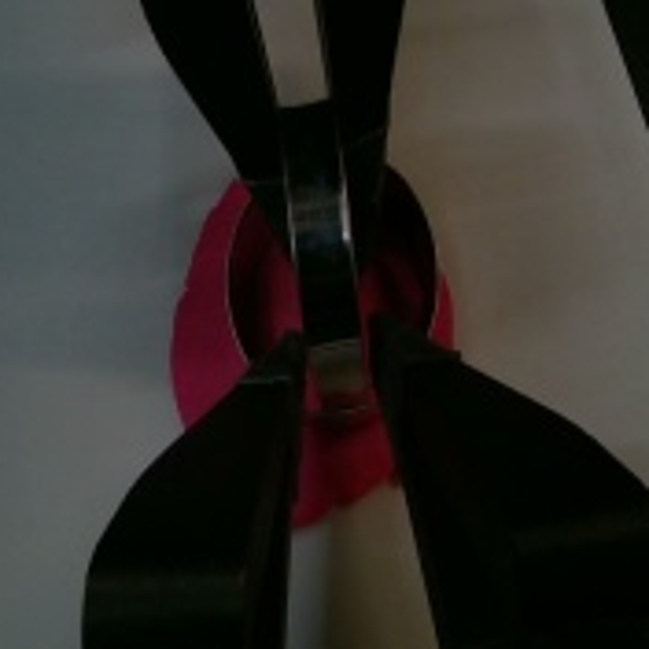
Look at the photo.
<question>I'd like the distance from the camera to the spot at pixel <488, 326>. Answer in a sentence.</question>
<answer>Relative to the camera, the spot at pixel <488, 326> sits at a depth of 0.164 meters.</answer>
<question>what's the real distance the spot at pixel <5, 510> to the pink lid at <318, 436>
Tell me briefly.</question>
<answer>I can't find the pink lid in this picture.</answer>
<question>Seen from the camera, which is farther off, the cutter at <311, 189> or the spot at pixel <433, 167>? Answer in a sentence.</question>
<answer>Of the cutter at <311, 189> and the spot at pixel <433, 167>, the one with the larger depth is the spot at pixel <433, 167>.</answer>
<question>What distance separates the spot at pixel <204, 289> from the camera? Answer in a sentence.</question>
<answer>The spot at pixel <204, 289> has a depth from the camera of 0.157 meters.</answer>
